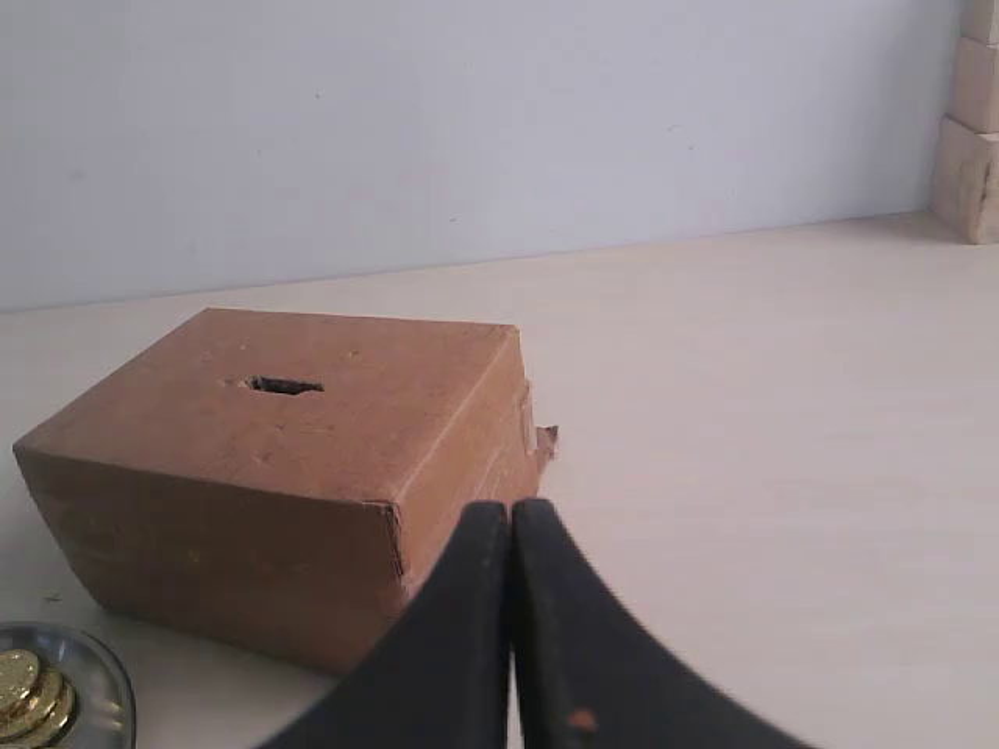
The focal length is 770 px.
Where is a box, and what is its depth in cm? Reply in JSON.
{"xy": [283, 470], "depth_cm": 30.4}
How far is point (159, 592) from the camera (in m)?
0.37
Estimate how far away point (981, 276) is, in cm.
56.0
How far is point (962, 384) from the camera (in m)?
0.46
